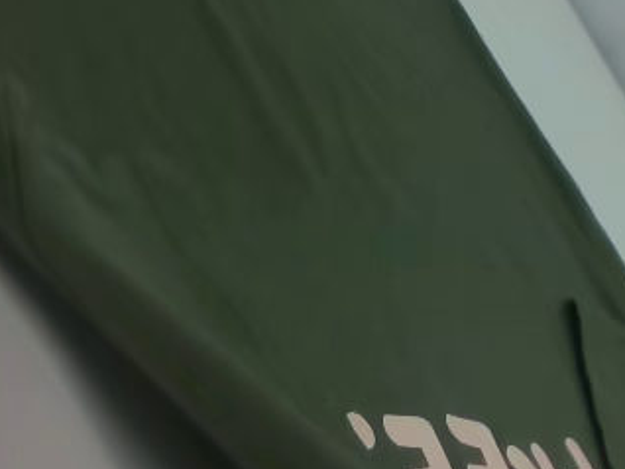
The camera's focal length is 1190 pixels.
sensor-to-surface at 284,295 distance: 40 cm
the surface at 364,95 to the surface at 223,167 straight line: 16 cm
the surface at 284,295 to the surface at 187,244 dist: 4 cm
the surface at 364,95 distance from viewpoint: 56 cm
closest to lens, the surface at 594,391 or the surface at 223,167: the surface at 223,167
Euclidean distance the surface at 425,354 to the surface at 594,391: 13 cm
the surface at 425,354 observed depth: 45 cm
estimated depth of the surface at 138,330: 32 cm
